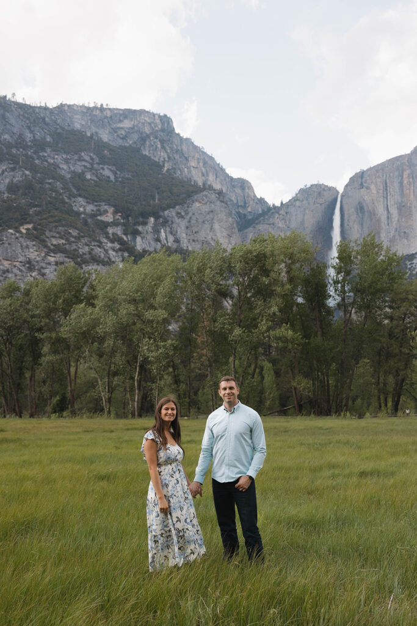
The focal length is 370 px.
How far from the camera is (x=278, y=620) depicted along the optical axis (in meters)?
2.69

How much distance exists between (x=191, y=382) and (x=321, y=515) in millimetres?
45052

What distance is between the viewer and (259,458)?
4.26m

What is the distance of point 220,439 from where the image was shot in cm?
445

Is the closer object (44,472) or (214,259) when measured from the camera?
(44,472)

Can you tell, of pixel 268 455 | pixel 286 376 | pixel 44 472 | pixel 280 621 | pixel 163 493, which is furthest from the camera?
pixel 286 376

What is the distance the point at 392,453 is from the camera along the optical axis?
12812 millimetres

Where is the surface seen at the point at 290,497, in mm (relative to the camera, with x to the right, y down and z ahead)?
(1605, 3596, 7258)

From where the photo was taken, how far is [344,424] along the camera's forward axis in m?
25.1

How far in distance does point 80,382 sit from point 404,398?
147 ft

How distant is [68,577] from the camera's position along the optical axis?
333 centimetres

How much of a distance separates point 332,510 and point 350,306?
34.9 m

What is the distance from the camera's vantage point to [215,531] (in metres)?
5.30

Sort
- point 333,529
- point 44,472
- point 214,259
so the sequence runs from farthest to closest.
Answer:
point 214,259 > point 44,472 > point 333,529

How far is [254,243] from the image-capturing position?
37.2 meters

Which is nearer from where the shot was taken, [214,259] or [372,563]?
[372,563]

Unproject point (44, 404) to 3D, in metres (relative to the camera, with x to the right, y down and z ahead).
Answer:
(-25.65, 14.31, 58.44)

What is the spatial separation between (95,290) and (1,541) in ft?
130

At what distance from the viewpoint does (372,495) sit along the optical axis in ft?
23.6

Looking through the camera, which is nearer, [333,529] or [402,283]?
[333,529]

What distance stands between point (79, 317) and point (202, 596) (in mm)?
34802

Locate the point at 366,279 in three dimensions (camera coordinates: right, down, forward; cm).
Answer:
(1581, -334, 3741)

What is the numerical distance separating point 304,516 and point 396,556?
1.69 m
